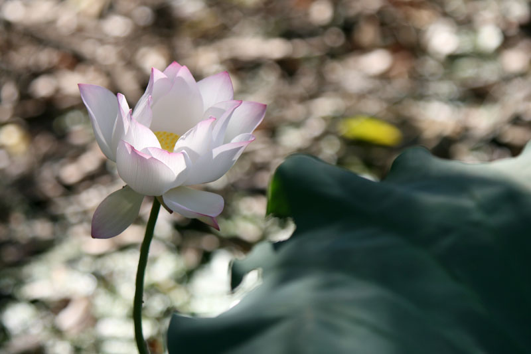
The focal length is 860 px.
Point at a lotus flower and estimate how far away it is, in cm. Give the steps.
Pixel: (168, 144)
Opposite edges: (93, 217), (232, 95)
Apparent size = √((232 − 93)² + (217 − 95)²) = 185 px
True size ≈ 18.2 cm
Depth = focal length × true size / apparent size = 860 × 18.2 / 185 = 84.6 cm
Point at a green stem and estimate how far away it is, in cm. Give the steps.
Pixel: (141, 277)
Opposite edges: (138, 351), (155, 198)
Apparent size = √((155 − 138)² + (351 − 198)²) = 154 px
True size ≈ 15.1 cm
Depth = focal length × true size / apparent size = 860 × 15.1 / 154 = 84.3 cm
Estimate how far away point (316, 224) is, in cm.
86.5
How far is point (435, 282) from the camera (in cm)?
80.3
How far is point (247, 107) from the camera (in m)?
0.89
